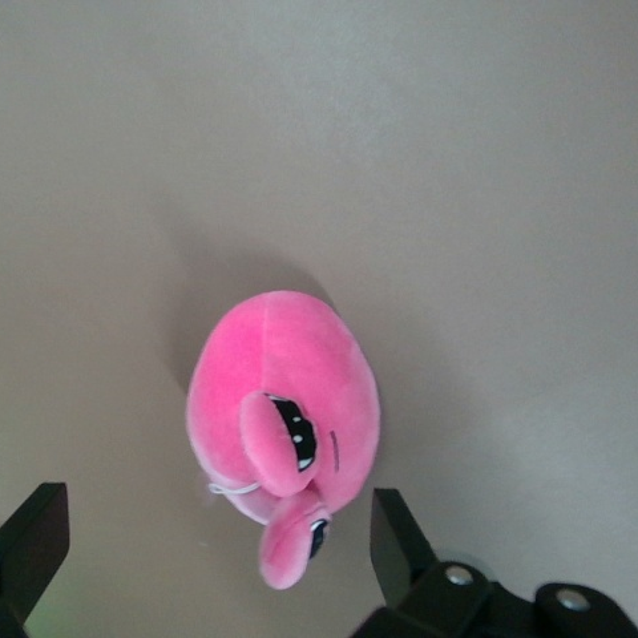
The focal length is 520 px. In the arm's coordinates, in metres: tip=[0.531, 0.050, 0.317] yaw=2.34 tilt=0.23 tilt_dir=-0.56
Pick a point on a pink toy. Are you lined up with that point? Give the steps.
Pink toy: at (282, 404)
Where the gripper would land: (298, 378)
Offset right in the image ≈ -0.006 m
Offset up in the image ≈ -0.009 m
Image right, in the arm's axes = (cos(yaw), sin(yaw)) = (cos(2.34), sin(2.34)) = (-0.696, 0.718)
Image up, in the arm's axes = (-sin(yaw), cos(yaw)) = (-0.718, -0.696)
Move = offset right · image right + offset up · image up = -0.006 · (-0.696, 0.718) + (-0.009) · (-0.718, -0.696) = (0.011, 0.002) m
Goal = tip + move = (0.531, 0.050) + (0.011, 0.002) = (0.542, 0.052) m
Distance to move = √(0.011² + 0.002²) = 0.011 m
Lined up (within 0.02 m)? 0.011 < 0.02, so yes
